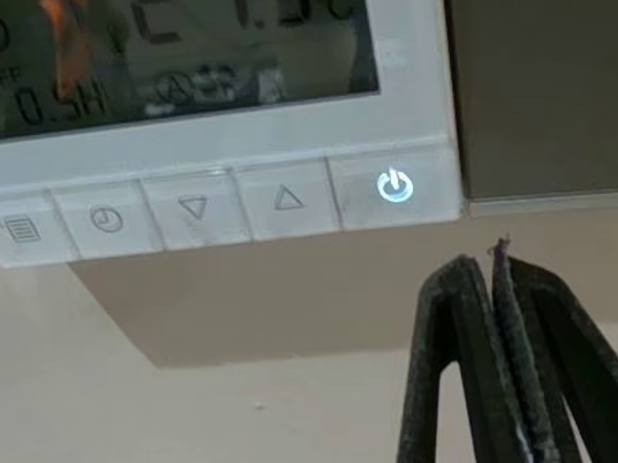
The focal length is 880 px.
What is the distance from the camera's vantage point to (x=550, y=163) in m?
0.135

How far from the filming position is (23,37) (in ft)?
0.435

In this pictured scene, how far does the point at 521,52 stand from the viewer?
12.7 cm

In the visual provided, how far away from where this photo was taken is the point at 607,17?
12.2 cm

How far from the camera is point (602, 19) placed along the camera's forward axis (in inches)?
4.83

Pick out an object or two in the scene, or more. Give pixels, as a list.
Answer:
- lit power button (395, 187)
- buttons (198, 209)

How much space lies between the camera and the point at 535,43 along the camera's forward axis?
0.413 feet

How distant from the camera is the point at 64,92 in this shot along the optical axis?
136 mm
